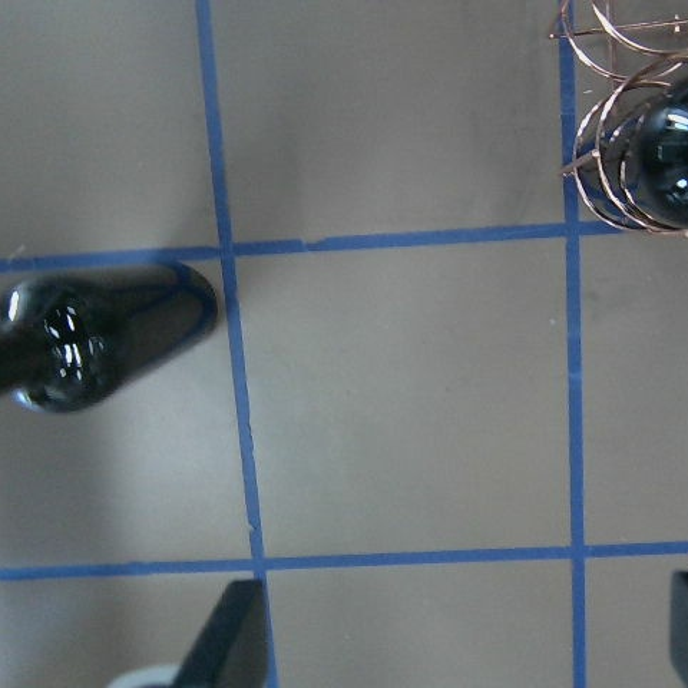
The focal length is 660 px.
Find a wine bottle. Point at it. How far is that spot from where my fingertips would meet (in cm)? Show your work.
Where the fingertips would meet: pixel (464, 588), depth ≈ 16.0 cm
Wine bottle: pixel (65, 337), depth ≈ 31.5 cm
Ahead = object depth - fingertip depth = 31.5 - 16.0 = 15.5 cm
Right of the fingertips ≈ -18.0 cm
Down from the fingertips ≈ -6.1 cm
Straight-line distance = √(ahead² + right² + down²) = √(15.5² + (-18.0)² + (-6.1)²) = 24.5 cm
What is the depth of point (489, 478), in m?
0.494
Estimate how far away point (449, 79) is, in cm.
44.6
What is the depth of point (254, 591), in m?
0.139
